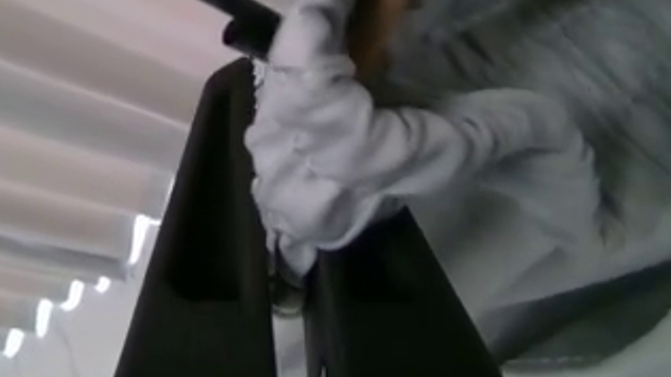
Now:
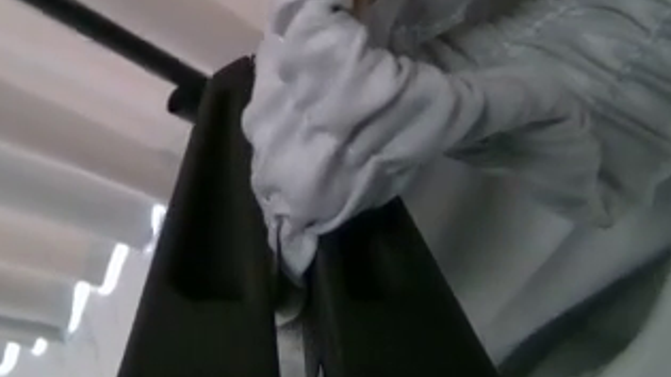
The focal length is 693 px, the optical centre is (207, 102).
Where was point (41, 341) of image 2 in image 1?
[104, 279]
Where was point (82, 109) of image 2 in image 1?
[133, 46]
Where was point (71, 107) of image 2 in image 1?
[123, 44]
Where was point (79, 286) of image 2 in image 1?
[139, 219]
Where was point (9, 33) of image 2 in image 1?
out of view
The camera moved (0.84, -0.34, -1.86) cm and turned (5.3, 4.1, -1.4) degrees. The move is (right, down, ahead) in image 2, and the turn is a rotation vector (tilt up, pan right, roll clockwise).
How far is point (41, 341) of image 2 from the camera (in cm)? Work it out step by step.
Same point in image 1: (104, 279)
Lens distortion: small
Corrected for the turn = (104, 279) rotated by (-5.3, -4.1, 1.4) degrees = (44, 349)
Shift in y = 349 - 341 = 8 px, too small to triangulate
Estimated depth: about 191.6 cm
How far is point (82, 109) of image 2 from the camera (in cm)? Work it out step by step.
Same point in image 1: (133, 46)
Lens distortion: small
Corrected for the turn = (133, 46) rotated by (-5.3, -4.1, 1.4) degrees = (83, 108)
Shift in x = 83 - 82 = 1 px, too small to triangulate
Estimated depth: about 154.4 cm
